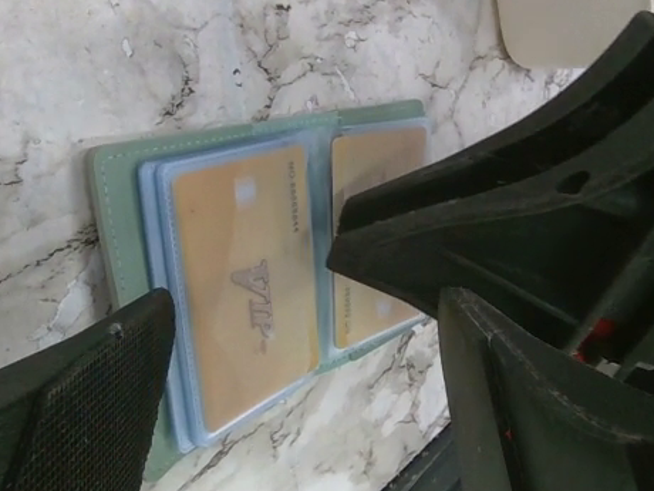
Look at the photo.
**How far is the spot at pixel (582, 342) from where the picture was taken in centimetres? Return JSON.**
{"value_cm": 18.5}

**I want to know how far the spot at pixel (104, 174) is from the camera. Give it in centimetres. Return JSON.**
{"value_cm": 16.4}

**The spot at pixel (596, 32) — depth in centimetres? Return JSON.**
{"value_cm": 29.1}

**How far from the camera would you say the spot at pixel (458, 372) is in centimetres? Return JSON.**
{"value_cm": 12.9}

